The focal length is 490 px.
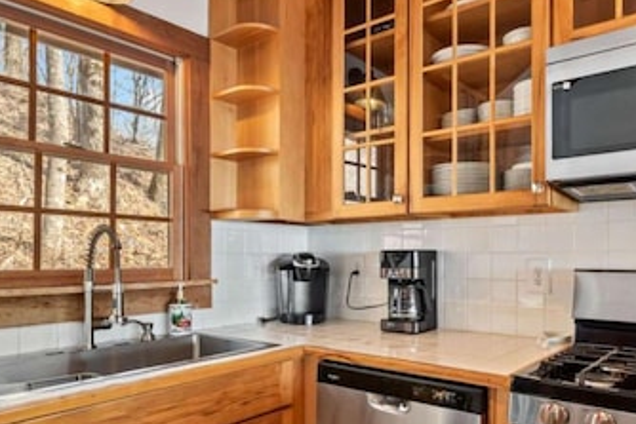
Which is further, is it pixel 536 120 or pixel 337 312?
pixel 337 312

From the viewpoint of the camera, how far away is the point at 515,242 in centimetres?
181

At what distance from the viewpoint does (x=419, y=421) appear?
1319 millimetres

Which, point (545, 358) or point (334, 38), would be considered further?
point (334, 38)

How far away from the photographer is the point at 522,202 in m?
1.51

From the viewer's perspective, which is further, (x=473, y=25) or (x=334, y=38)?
(x=334, y=38)

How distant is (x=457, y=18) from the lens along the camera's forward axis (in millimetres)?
1761

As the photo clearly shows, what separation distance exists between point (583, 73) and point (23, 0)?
5.88 ft

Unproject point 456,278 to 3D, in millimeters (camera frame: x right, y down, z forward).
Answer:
(596, 285, 1972)

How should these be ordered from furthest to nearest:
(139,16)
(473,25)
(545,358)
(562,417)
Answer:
1. (139,16)
2. (473,25)
3. (545,358)
4. (562,417)

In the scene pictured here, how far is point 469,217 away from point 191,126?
1.23m

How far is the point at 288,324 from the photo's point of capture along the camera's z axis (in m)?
2.29

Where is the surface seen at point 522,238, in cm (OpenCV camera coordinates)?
(81, 11, 179)

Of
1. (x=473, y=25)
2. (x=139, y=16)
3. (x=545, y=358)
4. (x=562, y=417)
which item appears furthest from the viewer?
(x=139, y=16)

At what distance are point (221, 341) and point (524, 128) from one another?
4.55ft

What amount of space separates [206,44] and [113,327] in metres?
1.24

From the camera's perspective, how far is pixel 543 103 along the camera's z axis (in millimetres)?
1481

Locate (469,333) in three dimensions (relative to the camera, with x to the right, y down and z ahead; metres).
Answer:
(0.62, 0.50, 1.85)

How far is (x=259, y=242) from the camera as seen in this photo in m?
2.42

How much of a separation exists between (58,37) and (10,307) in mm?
946

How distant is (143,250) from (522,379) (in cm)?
154

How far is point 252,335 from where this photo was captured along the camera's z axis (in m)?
2.00

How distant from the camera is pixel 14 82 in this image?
184 cm
